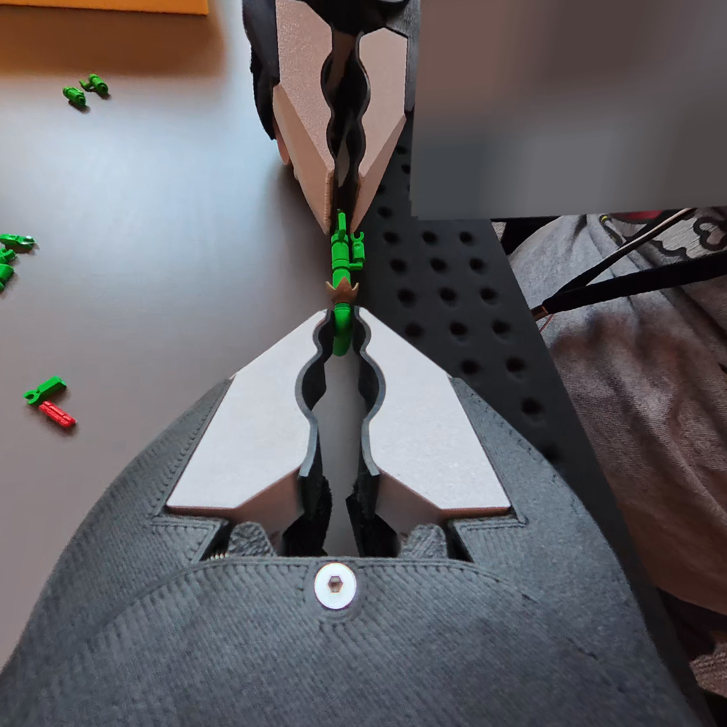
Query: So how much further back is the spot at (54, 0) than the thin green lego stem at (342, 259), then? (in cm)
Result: approx. 12.8cm
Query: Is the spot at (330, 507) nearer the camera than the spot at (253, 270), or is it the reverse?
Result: the spot at (330, 507)
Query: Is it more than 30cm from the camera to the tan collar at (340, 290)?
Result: no
